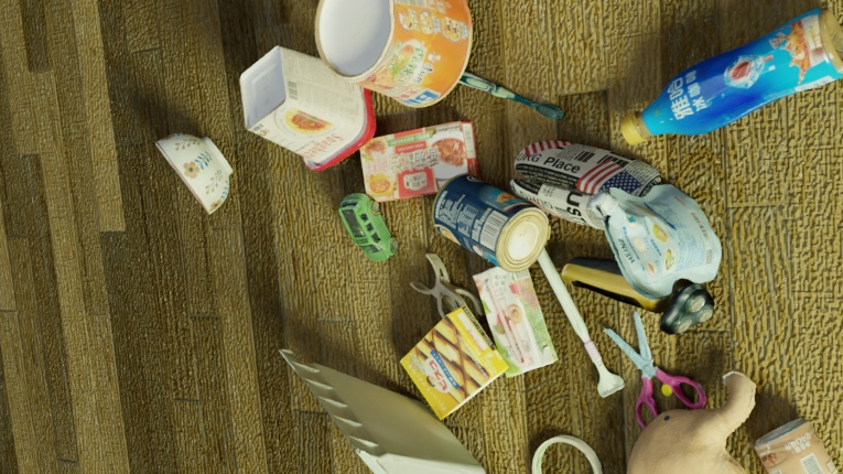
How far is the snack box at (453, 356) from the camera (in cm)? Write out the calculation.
Edge pixels: (419, 392), (490, 341)
Actual span ≈ 10.0 cm
Apparent span = √((490 - 419)² + (392 - 341)²) = 87 px
Focal length ≈ 1010 px
Depth = focal length × actual span / apparent span = 1010 × 10.0 / 87 = 116.1 cm
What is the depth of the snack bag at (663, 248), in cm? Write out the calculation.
Edge pixels: (611, 188), (666, 297)
Actual span ≈ 11.3 cm
Apparent span = √((666 - 611)² + (297 - 188)²) = 122 px
Depth = focal length × actual span / apparent span = 1010 × 11.3 / 122 = 93.5 cm
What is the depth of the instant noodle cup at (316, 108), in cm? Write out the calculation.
Edge pixels: (244, 71), (363, 144)
Actual span ≈ 16.2 cm
Apparent span = √((363 - 244)² + (144 - 71)²) = 140 px
Depth = focal length × actual span / apparent span = 1010 × 16.2 / 140 = 116.9 cm
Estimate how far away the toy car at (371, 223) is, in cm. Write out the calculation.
Edge pixels: (351, 193), (384, 260)
Actual span ≈ 8.9 cm
Apparent span = √((384 - 351)² + (260 - 193)²) = 75 px
Depth = focal length × actual span / apparent span = 1010 × 8.9 / 75 = 119.9 cm
